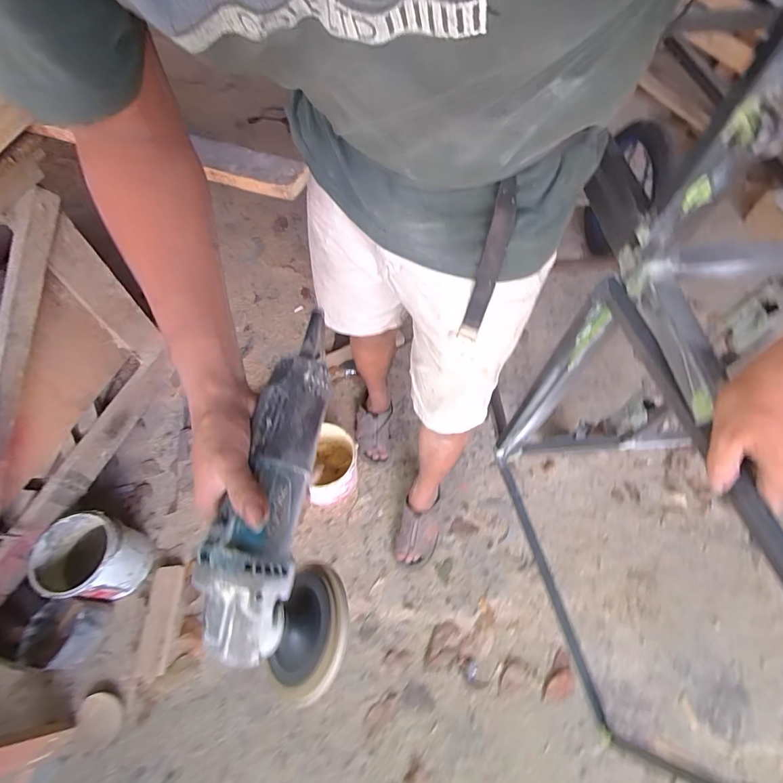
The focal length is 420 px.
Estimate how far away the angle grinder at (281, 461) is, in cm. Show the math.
Edge pixels: (280, 359), (307, 705)
Real span: about 31.1 cm
Span in pixels = sqrt((307 - 280)^2 + (705 - 359)^2) = 347 px
Distance from the camera = focal length * real span / span in pixels = 420 * 31.1 / 347 = 37.6 cm
